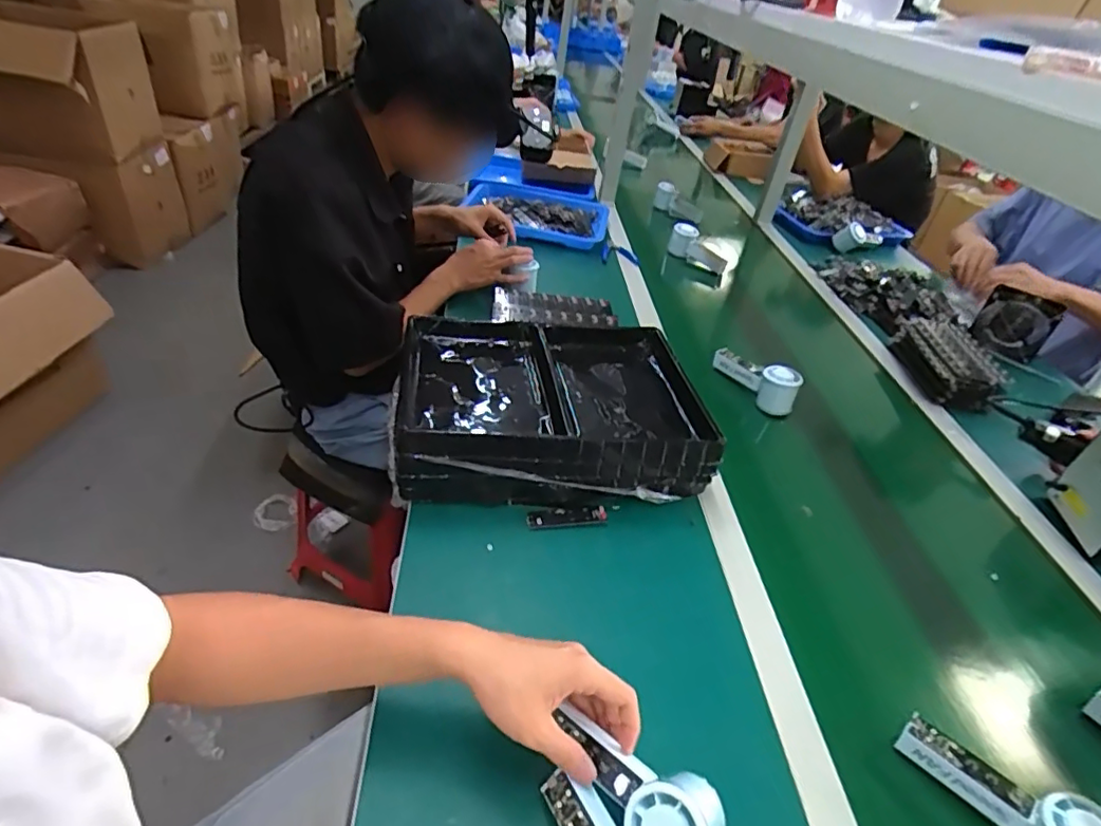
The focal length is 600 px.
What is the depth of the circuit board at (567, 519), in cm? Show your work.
Opposite edges: (526, 520), (606, 514)
Actual size ~ 9.2 cm
Apparent size = sqrt((606 - 526)**2 + (520 - 514)**2) = 80 px
Distance from the camera = focal length * actual size / apparent size = 600 * 9.2 / 80 = 69.0 cm
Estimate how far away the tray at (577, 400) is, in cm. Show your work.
Opposite edges: (390, 420), (724, 437)
Actual size ~ 44.0 cm
Apparent size = sqrt((724 - 390)**2 + (437 - 420)**2) = 334 px
Distance from the camera = focal length * actual size / apparent size = 600 * 44.0 / 334 = 79.0 cm
